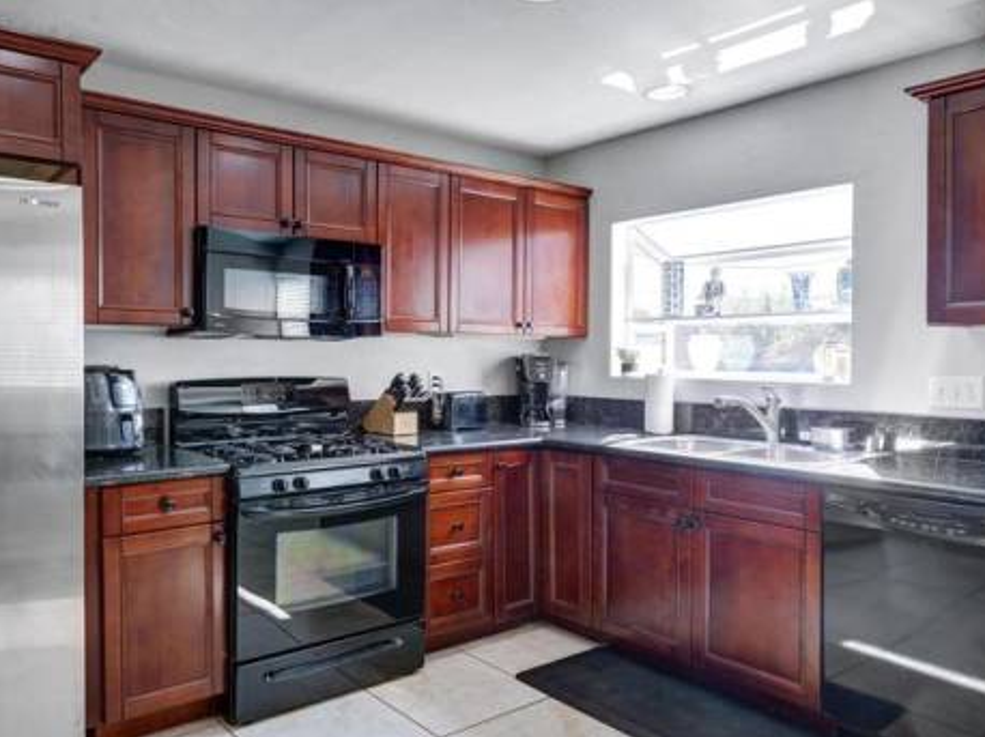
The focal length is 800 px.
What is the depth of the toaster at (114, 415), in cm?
288.5
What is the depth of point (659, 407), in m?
3.811
